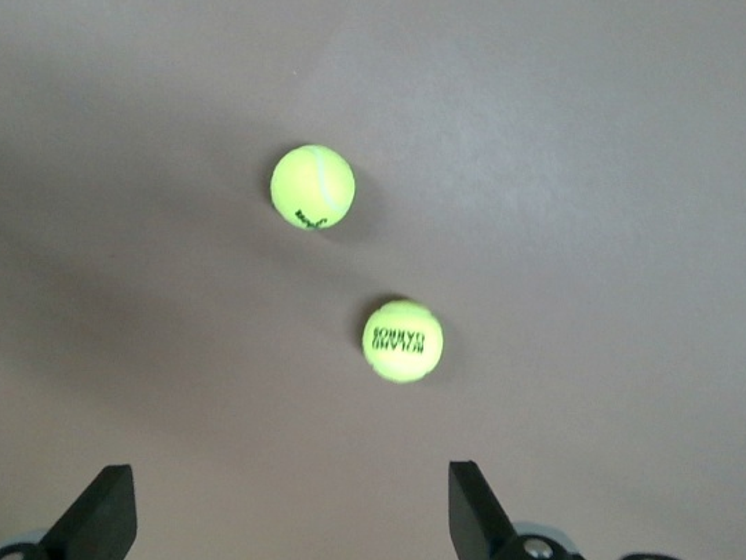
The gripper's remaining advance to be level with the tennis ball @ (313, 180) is 10.1 in.
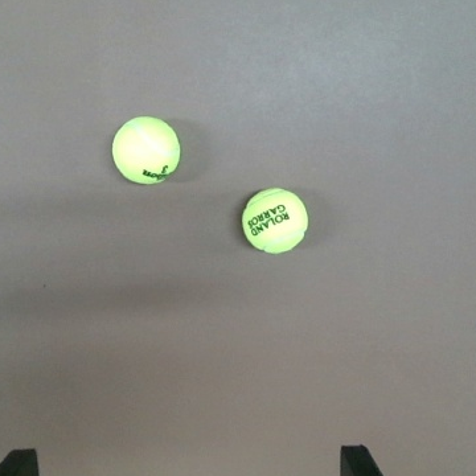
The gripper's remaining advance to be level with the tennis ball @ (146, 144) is 13.8 in.
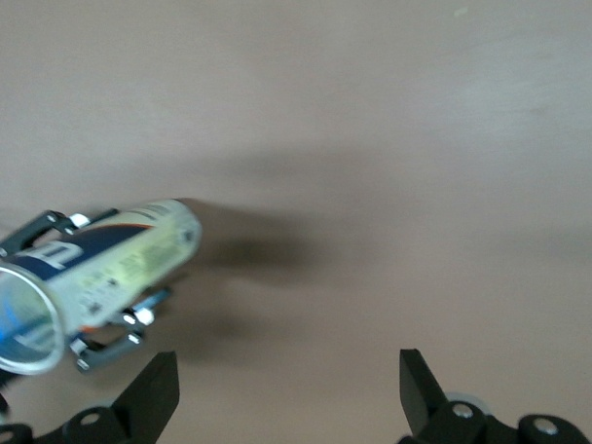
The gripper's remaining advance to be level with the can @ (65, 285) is 3.2 in.
